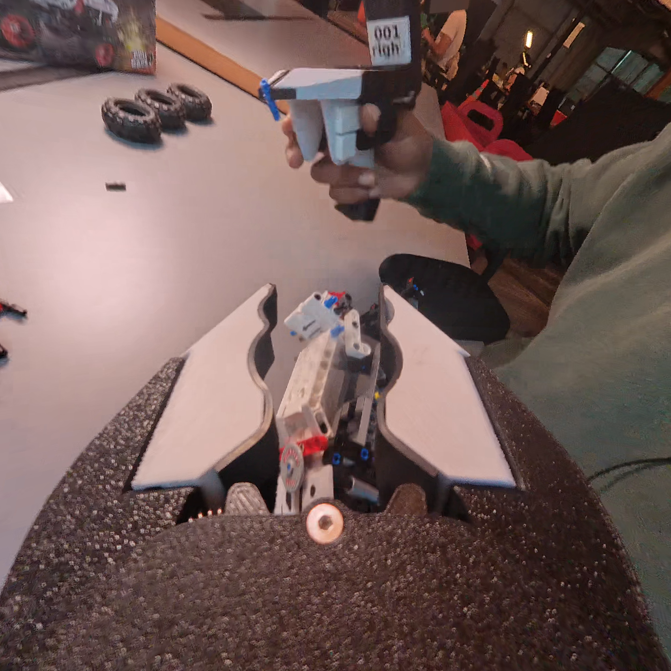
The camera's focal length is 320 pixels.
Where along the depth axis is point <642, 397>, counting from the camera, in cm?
19.8

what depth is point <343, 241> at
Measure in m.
0.403

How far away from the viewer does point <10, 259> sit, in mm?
216

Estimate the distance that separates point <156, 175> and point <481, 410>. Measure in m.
0.384

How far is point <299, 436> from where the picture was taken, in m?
0.177

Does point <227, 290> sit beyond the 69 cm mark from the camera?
nope

